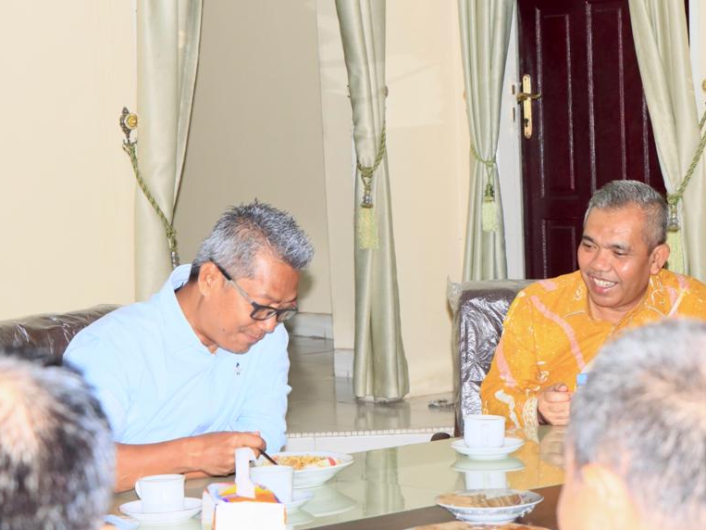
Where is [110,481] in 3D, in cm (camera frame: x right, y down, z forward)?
(-21, 18, 107)

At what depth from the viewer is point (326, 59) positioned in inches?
280

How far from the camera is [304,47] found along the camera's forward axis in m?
8.72

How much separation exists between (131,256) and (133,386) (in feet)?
9.25

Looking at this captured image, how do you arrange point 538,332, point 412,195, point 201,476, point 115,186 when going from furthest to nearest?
point 412,195, point 115,186, point 538,332, point 201,476

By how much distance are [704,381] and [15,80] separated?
4.64 metres

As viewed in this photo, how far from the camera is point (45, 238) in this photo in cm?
544

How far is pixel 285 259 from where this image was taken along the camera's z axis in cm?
296

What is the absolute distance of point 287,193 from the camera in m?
9.02

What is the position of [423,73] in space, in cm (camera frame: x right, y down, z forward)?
(38, -103, 677)

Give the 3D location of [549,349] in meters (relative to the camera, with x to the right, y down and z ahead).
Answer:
(0.57, 0.24, 3.61)

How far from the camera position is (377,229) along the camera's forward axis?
6.48 metres

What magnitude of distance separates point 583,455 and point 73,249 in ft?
15.0

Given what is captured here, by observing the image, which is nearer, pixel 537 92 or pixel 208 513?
pixel 208 513

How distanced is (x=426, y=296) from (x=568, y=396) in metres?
3.77

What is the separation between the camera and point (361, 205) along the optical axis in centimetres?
648

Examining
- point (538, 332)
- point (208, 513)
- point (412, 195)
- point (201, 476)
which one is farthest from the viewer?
point (412, 195)

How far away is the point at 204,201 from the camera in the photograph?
31.5 ft

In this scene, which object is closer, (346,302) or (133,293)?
(133,293)

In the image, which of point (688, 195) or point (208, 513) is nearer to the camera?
point (208, 513)

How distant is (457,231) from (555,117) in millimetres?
829

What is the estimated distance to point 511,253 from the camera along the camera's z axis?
715 cm

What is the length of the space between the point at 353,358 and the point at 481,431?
4474mm
